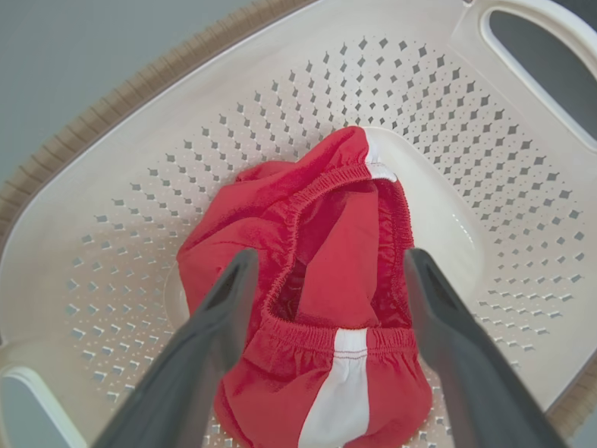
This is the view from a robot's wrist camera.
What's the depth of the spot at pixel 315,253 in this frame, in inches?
9.6 inches

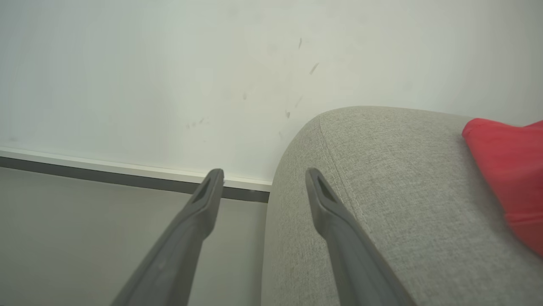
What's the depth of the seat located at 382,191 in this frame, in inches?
5.0 inches

